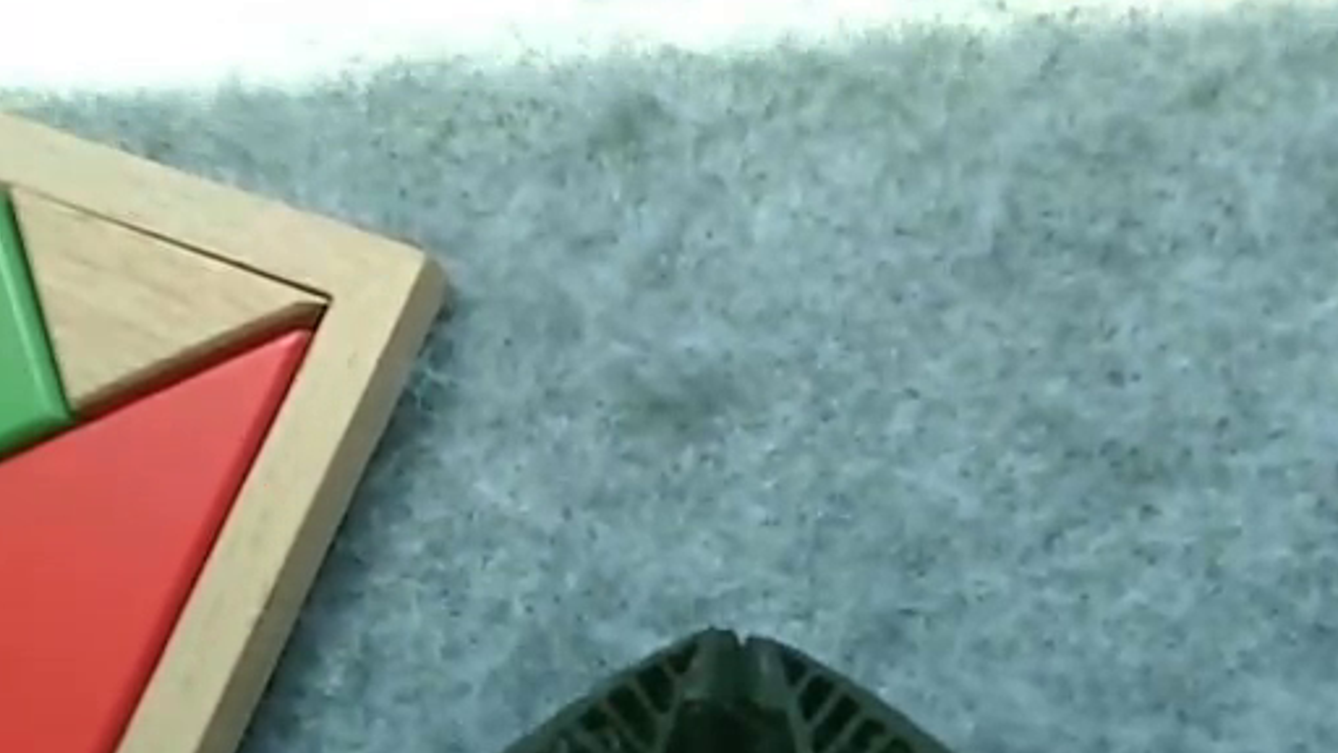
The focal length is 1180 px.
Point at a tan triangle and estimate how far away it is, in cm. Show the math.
Pixel: (139, 309)
Edges: (114, 401), (170, 244)
Apparent size = sqrt((170 - 114)^2 + (401 - 244)^2) = 167 px
Actual size ≈ 2.2 cm
Depth = focal length * actual size / apparent size = 1180 * 2.2 / 167 = 15.5 cm
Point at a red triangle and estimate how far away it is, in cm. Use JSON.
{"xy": [82, 539], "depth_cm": 14.4}
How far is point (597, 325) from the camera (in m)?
0.158
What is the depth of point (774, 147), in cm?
16.3
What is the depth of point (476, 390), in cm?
15.7
